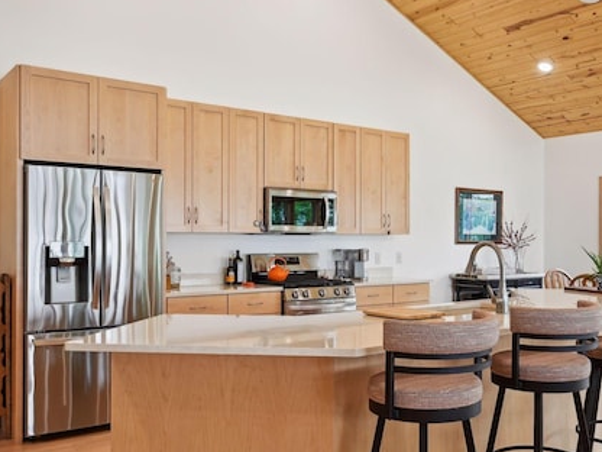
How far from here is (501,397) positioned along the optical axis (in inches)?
112

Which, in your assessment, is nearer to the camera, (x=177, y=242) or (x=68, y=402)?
(x=68, y=402)

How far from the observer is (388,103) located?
6.63m

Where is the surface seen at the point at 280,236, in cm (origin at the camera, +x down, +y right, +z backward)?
(10, -19, -588)

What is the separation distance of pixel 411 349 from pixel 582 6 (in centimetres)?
448

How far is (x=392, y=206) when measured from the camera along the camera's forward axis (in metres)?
6.30

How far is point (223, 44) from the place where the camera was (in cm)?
566

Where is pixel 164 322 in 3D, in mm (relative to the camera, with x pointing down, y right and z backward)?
(443, -623, -2988)

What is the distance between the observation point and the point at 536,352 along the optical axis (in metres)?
2.96

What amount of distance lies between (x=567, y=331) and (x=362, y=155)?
3698 mm

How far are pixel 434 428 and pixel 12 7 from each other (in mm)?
4049

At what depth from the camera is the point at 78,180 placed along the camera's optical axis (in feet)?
14.0

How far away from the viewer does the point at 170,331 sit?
270 cm

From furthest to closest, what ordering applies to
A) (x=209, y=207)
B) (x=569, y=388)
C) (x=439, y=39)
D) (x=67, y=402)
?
(x=439, y=39), (x=209, y=207), (x=67, y=402), (x=569, y=388)

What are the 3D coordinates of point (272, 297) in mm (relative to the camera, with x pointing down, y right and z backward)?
(579, -223, -5180)

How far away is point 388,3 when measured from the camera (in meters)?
6.64

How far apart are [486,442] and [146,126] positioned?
3031mm

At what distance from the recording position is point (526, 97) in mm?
7245

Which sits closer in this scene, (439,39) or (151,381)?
(151,381)

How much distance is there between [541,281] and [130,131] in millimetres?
5045

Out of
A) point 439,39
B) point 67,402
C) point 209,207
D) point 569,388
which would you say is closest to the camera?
point 569,388

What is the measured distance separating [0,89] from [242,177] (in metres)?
1.83

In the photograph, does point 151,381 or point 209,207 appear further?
point 209,207
